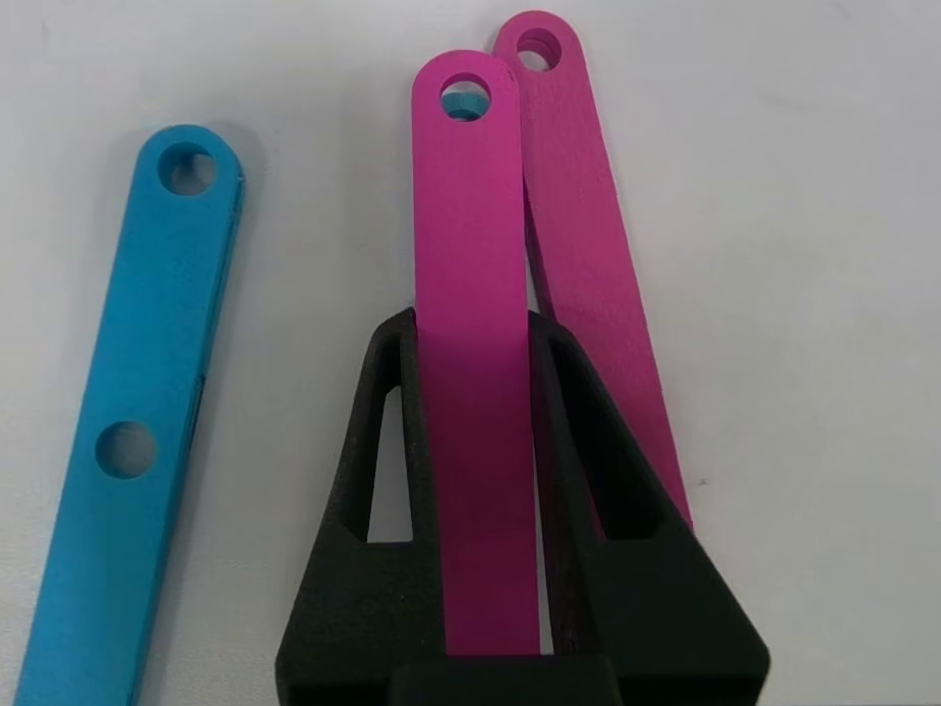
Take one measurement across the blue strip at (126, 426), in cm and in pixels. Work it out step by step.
Actual size ≈ 1.9 cm
Endpoints: (80, 416), (190, 441)
Size in pixels = √((190 - 80)² + (441 - 416)²) = 113 px
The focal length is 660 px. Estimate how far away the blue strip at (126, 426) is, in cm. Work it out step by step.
Depth = focal length · actual size / size in pixels = 660 · 1.9 / 113 = 11.1 cm
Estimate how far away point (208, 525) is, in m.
0.12
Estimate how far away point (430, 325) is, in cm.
11.0
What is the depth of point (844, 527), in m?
0.14
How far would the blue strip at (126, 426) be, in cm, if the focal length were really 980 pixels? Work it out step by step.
Depth = focal length · actual size / size in pixels = 980 · 1.9 / 113 = 16.5 cm
